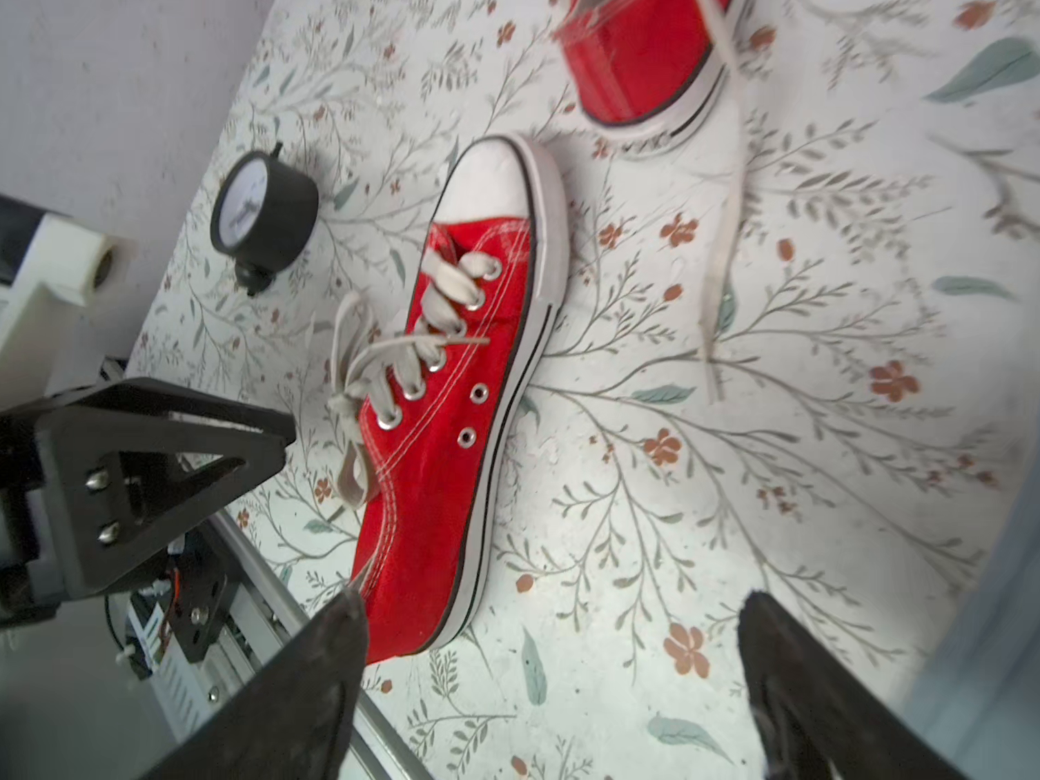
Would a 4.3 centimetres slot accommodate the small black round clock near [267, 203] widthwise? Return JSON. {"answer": false}
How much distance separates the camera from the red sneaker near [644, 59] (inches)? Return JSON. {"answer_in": 7.7}
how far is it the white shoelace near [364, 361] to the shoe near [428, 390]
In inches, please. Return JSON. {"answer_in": 1.2}
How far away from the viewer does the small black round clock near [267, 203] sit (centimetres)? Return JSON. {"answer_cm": 35.4}
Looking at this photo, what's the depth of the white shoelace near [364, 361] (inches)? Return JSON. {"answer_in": 8.1}
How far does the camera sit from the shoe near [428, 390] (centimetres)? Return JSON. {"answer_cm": 20.5}
